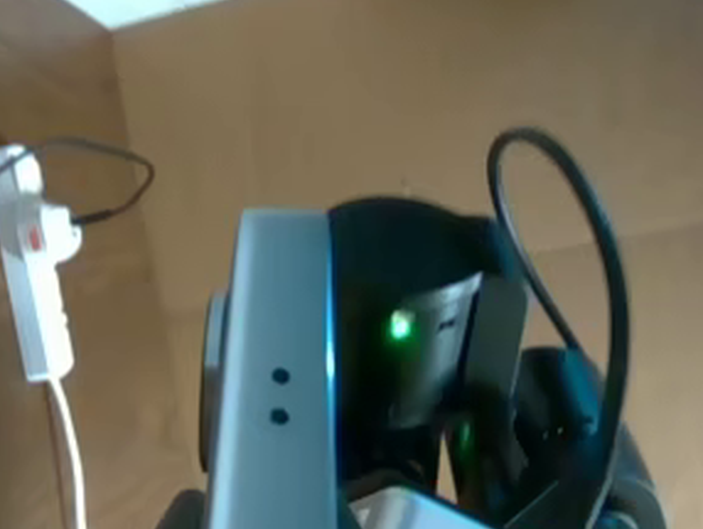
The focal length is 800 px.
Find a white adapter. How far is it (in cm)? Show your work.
Position in the image: (33, 225)
Edge pixels: (5, 268), (75, 253)
Size in the image = √((75 − 5)² + (268 − 253)²) = 72 px
Actual size ≈ 6.1 cm
Depth = focal length × actual size ÷ size in the image = 800 × 6.1 ÷ 72 = 67.8 cm
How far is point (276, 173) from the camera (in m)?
1.08
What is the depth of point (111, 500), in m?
0.84
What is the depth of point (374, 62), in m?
1.04
